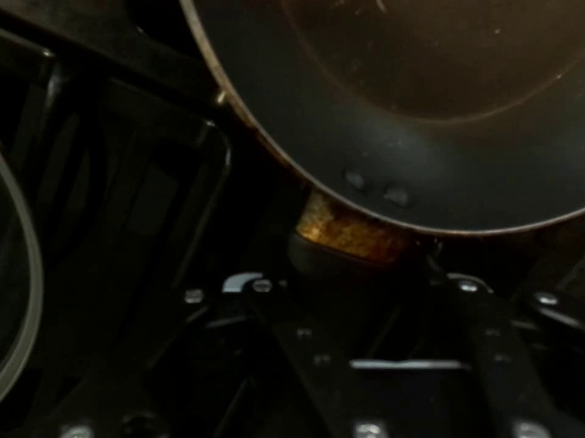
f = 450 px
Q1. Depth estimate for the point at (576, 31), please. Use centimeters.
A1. About 17.6 cm.

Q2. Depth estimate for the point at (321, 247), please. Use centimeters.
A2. About 14.9 cm.

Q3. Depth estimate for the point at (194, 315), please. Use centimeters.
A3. About 10.9 cm.

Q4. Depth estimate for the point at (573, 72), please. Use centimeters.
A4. About 18.0 cm.

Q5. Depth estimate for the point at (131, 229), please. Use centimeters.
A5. About 19.8 cm.

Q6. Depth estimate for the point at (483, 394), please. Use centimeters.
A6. About 8.0 cm.

